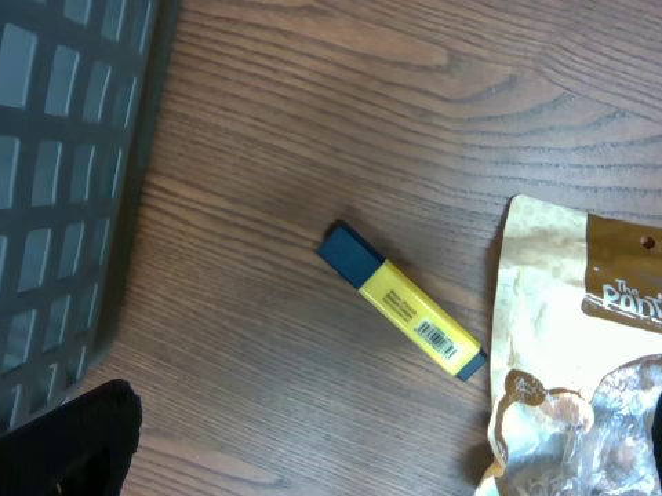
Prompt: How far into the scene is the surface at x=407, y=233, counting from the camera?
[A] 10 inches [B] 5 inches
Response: [A] 10 inches

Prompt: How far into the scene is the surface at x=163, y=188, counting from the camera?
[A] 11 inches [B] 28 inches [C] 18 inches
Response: [A] 11 inches

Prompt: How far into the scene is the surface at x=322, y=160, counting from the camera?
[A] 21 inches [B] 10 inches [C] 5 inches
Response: [B] 10 inches

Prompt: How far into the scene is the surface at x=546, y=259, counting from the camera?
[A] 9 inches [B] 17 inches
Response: [A] 9 inches

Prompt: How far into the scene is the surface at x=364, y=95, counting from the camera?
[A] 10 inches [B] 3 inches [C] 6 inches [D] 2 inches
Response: [A] 10 inches

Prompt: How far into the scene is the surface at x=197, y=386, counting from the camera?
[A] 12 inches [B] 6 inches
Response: [A] 12 inches

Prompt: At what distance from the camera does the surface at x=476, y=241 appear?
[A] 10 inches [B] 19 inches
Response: [A] 10 inches

